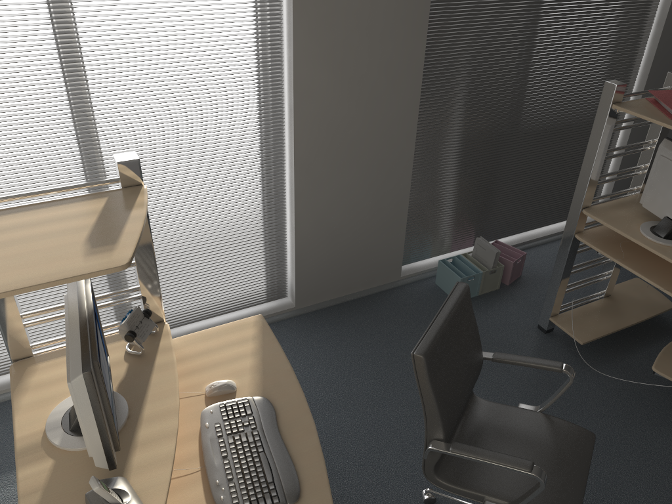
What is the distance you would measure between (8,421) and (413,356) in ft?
7.28

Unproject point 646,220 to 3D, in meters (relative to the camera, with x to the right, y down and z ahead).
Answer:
(1.65, -0.17, 3.08)

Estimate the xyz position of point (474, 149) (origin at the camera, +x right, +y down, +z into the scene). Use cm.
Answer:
(92, -68, 387)

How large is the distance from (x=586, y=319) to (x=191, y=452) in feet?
8.53

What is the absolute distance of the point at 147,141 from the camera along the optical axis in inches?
111

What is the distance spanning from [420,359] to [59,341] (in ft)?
4.28

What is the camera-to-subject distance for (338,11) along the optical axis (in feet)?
9.46

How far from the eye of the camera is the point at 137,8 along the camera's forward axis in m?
2.52

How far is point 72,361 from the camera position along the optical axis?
150 cm

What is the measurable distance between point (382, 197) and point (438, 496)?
1767 millimetres

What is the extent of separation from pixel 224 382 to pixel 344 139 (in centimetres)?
164

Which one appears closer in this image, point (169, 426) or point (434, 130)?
point (169, 426)

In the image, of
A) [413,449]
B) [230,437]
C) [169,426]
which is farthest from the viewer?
[413,449]

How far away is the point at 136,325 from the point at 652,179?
8.53ft

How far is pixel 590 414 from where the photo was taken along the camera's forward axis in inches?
122

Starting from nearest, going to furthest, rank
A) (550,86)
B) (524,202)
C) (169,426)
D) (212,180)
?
(169,426) → (212,180) → (550,86) → (524,202)

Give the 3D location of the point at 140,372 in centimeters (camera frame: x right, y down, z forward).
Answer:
(-68, 42, 202)

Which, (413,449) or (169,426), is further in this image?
(413,449)

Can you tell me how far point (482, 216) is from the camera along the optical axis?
4235mm

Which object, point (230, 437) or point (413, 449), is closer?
point (230, 437)

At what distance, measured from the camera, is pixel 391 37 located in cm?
309

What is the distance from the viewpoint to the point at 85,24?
247cm

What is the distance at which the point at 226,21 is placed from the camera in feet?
8.93
